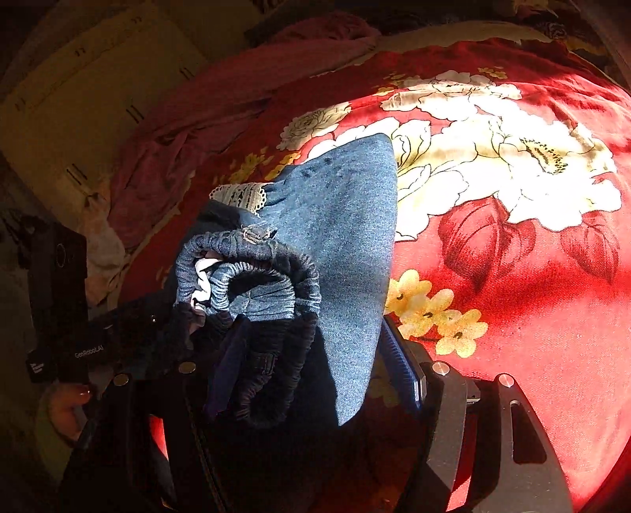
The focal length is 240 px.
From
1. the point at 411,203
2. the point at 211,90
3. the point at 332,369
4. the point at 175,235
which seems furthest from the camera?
the point at 211,90

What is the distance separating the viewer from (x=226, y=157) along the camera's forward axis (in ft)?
1.239

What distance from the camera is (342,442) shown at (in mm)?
76

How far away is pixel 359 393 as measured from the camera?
0.084 metres

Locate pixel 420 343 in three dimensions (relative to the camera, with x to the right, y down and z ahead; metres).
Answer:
(0.042, 0.033, 0.084)

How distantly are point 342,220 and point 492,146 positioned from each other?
12.5 cm

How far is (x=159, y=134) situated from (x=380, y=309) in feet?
2.506

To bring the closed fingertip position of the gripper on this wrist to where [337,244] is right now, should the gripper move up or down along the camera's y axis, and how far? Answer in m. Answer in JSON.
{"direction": "up", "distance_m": 0.044}

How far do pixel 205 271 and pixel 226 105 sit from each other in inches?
25.88

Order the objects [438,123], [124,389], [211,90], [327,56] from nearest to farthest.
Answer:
[124,389] < [438,123] < [211,90] < [327,56]

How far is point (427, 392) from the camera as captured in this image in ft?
0.213

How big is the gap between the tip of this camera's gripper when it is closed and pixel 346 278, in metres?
0.037

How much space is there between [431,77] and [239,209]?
298mm

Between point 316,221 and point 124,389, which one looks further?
point 316,221

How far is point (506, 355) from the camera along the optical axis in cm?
6.4

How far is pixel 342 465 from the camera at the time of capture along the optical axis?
7.0 cm

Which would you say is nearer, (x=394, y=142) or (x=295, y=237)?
(x=295, y=237)

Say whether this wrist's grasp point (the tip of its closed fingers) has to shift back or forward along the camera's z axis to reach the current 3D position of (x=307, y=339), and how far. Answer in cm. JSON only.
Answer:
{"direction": "back", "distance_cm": 2.7}

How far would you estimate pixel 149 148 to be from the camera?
1.769ft

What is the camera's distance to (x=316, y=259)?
4.96 inches

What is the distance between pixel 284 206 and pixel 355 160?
6.0cm

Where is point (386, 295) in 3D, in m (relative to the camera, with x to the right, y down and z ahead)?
(0.032, 0.016, 0.102)

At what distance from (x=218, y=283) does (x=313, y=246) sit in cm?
5.5

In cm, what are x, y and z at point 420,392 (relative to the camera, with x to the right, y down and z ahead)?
(3.4, 4.3, 6.4)

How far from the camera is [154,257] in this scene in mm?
314

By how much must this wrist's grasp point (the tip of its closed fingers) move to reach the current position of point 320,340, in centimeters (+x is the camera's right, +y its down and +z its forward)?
(0.2, -0.1, -2.8)
